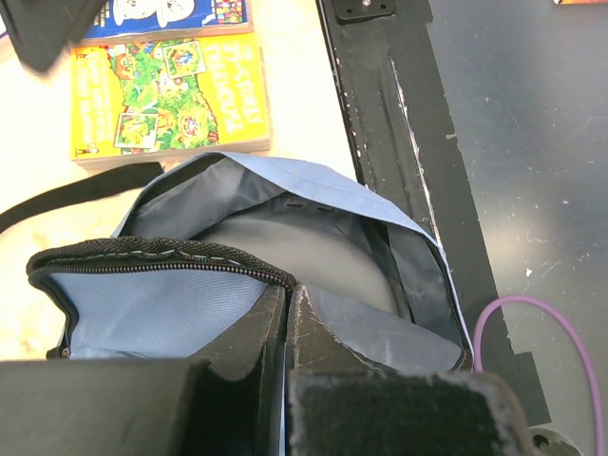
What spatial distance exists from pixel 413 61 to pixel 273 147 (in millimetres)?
191

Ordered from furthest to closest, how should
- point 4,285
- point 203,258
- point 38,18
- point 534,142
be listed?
point 534,142, point 4,285, point 38,18, point 203,258

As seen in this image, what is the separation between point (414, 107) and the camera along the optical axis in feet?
1.344

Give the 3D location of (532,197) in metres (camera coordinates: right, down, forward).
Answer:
(0.238, -0.036, 0.394)

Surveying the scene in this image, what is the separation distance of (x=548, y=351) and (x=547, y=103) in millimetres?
272

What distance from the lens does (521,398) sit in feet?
1.156

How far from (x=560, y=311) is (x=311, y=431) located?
0.429 meters

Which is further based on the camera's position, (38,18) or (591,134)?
(591,134)

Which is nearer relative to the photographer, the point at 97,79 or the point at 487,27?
the point at 97,79

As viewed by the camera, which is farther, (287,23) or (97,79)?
(287,23)

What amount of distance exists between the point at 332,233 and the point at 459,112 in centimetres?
20.1

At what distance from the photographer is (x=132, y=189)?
386 mm

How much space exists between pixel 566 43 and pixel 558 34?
0.014 metres

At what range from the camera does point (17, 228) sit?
37.1cm

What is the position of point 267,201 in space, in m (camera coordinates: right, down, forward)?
(-0.042, -0.029, 0.366)

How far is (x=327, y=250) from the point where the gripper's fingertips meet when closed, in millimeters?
219

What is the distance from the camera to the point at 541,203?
393mm

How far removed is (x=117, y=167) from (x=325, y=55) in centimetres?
26.1

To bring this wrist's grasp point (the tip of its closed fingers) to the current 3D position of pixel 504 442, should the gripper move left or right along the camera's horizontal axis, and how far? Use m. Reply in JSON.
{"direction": "right", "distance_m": 0.024}

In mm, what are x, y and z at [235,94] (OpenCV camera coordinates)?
(-79, -143, 388)

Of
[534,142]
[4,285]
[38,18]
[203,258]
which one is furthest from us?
[534,142]

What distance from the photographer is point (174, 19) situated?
1.302 feet

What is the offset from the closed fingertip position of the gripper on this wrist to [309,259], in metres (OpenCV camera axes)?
(0.007, 0.004, 0.215)

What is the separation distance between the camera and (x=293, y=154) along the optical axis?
0.400 metres

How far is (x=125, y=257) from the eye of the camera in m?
0.148

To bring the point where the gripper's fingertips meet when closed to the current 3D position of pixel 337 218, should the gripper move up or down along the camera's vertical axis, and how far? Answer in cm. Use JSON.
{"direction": "up", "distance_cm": 3.8}

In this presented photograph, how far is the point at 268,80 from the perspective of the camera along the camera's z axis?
41.7 cm
